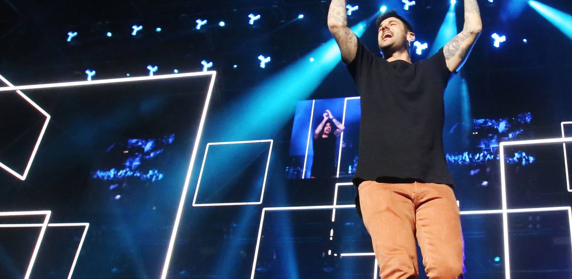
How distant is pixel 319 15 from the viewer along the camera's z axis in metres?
8.64

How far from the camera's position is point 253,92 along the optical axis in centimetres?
1034

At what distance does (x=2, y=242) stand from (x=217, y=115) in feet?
15.3

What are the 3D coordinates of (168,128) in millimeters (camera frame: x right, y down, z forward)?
(-2258, -192, 11461)

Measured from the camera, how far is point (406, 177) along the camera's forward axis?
2.24 metres

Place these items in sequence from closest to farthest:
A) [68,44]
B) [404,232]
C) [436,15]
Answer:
[404,232] < [436,15] < [68,44]

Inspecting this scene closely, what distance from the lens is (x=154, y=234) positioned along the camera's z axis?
11355 mm

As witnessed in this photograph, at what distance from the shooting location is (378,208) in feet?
7.25

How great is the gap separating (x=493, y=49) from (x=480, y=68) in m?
0.48

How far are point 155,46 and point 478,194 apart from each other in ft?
19.1

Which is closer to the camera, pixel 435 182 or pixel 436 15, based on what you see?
pixel 435 182

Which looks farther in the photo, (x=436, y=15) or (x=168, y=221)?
(x=168, y=221)

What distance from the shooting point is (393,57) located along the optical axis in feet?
9.14

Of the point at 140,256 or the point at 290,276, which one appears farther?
the point at 140,256

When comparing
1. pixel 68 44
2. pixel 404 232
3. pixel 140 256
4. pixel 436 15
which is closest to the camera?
pixel 404 232

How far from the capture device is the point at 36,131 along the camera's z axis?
10.2m

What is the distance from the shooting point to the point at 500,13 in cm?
804

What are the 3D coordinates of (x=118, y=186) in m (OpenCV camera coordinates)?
(-3.31, 0.98, 11.69)

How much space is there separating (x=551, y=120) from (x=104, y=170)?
8.76 meters

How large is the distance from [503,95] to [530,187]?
1734mm

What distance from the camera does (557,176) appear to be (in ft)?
27.7

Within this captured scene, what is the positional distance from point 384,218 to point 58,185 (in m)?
10.3

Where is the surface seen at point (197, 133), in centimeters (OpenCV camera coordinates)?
(-79, -4, 532)
